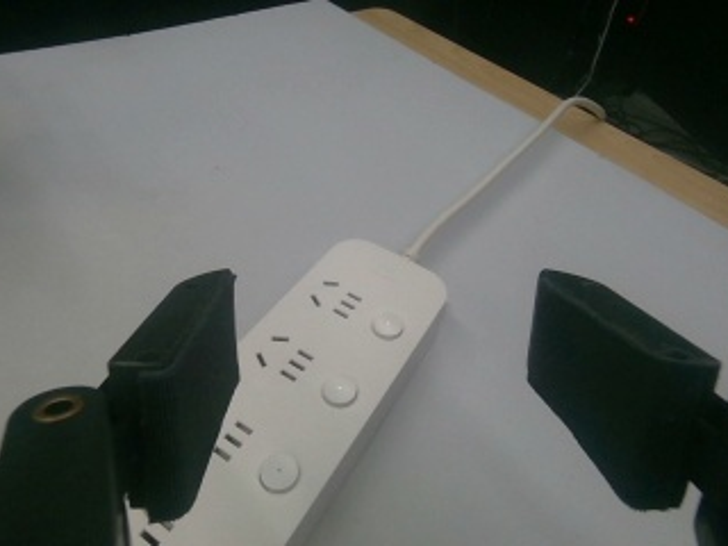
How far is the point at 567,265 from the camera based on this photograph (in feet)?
1.091

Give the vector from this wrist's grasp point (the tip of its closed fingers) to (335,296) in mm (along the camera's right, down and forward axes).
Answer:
(-15, 5, 134)

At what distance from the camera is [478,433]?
0.789 ft

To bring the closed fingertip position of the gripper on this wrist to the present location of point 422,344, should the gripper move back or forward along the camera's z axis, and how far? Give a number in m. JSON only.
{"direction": "forward", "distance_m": 0.131}

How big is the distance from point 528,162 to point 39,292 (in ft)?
1.186

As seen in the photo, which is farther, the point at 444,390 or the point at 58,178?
the point at 58,178

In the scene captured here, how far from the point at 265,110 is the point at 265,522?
1.130ft

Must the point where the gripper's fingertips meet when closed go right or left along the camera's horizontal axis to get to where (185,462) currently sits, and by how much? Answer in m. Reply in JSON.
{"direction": "left", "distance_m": 0.026}

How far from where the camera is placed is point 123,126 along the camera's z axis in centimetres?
38.2

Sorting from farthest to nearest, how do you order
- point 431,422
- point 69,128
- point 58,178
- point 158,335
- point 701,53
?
point 701,53 > point 69,128 > point 58,178 > point 431,422 > point 158,335

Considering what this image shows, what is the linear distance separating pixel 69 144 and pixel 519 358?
34.9 centimetres

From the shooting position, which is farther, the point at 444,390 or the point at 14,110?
the point at 14,110

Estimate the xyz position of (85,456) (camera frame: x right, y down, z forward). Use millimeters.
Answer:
(-31, 21, 53)

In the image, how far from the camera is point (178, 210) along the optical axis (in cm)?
32.2

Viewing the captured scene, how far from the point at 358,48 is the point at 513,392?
0.420 meters

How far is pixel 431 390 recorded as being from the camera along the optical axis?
0.833ft

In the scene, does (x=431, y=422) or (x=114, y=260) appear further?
(x=114, y=260)

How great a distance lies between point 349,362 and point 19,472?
174 millimetres

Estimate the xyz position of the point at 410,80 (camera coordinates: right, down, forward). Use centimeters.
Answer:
(4.5, -19.1, 49.5)

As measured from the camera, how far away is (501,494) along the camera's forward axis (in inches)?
8.72

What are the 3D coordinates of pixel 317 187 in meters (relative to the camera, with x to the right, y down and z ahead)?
(-0.034, -0.062, 0.357)

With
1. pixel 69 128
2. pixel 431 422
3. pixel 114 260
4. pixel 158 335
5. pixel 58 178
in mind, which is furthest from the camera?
pixel 69 128

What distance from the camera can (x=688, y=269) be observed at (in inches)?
13.52

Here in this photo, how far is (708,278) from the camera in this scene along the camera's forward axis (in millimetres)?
340

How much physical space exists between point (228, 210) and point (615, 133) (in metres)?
0.377

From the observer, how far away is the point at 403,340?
0.768 feet

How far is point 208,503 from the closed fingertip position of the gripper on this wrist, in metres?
0.112
